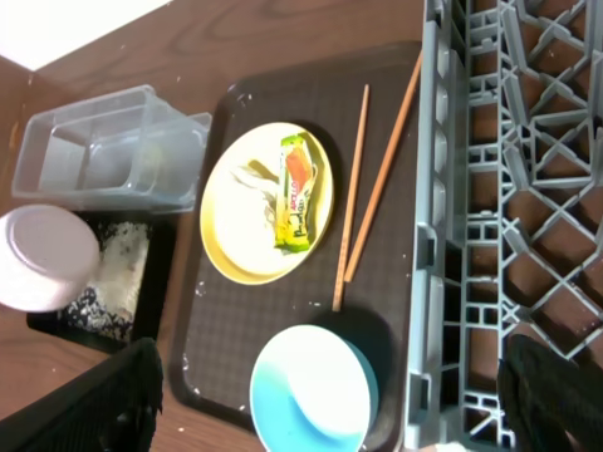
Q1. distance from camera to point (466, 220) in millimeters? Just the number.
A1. 329

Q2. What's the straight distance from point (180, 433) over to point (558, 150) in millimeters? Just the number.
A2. 481

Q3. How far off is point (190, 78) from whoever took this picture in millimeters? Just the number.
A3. 616

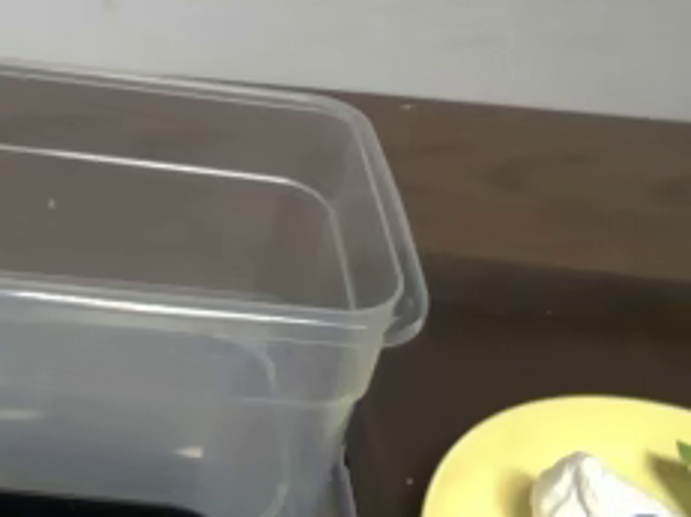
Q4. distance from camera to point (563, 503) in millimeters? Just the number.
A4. 315

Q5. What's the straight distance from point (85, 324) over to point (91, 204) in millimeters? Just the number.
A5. 127

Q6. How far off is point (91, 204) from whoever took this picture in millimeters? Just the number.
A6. 352

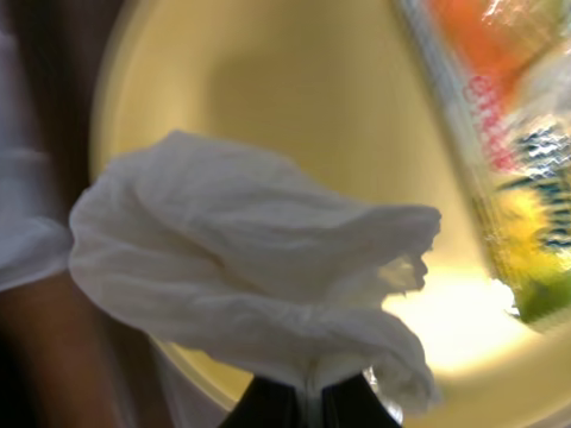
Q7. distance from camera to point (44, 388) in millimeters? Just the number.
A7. 156

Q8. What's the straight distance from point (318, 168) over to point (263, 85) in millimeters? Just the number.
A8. 33

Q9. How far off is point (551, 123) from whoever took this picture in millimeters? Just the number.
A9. 118

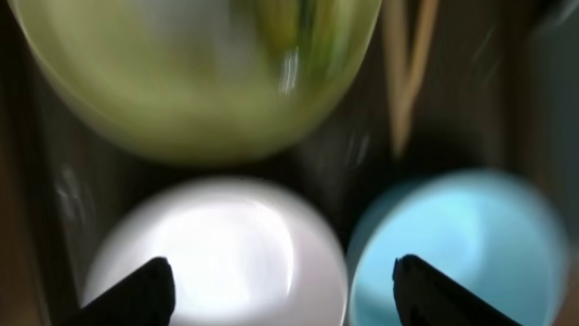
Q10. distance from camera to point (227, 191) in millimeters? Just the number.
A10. 209

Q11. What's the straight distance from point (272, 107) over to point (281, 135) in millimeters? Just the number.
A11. 18

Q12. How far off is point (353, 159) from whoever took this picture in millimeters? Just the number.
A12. 220

